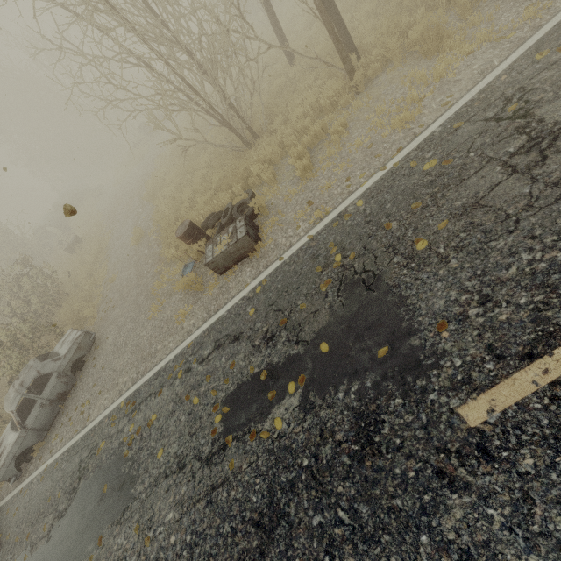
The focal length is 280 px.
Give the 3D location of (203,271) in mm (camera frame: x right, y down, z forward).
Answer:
(-2021, -243, 7391)

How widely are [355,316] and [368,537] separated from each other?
222 centimetres

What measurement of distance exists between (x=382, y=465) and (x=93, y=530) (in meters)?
5.28

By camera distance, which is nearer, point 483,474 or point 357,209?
point 483,474

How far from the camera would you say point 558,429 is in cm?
220

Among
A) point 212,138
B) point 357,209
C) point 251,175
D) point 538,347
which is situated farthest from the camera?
point 212,138

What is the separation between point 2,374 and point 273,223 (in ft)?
38.4

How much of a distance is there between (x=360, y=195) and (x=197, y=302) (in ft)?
14.5

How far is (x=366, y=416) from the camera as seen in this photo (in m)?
3.07

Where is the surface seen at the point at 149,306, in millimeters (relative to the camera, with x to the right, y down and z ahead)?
(-3902, 770, 8352)

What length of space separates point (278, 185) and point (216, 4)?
17.3 feet

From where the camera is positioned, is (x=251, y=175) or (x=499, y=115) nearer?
(x=499, y=115)

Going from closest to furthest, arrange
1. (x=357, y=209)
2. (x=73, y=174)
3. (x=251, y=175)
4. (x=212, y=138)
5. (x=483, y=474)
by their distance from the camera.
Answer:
(x=483, y=474), (x=357, y=209), (x=251, y=175), (x=212, y=138), (x=73, y=174)

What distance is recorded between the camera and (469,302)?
301 cm

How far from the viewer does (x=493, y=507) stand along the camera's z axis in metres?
2.21

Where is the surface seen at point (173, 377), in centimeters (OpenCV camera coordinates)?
(-214, 194, 562)

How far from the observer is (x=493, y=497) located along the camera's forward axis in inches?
87.9

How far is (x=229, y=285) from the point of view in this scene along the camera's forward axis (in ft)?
20.8

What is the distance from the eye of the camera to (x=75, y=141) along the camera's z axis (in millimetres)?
30203

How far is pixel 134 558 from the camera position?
4.00m

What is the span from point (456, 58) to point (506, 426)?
6.39 meters

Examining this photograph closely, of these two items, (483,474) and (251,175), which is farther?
(251,175)

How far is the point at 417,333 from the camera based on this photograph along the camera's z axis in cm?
317
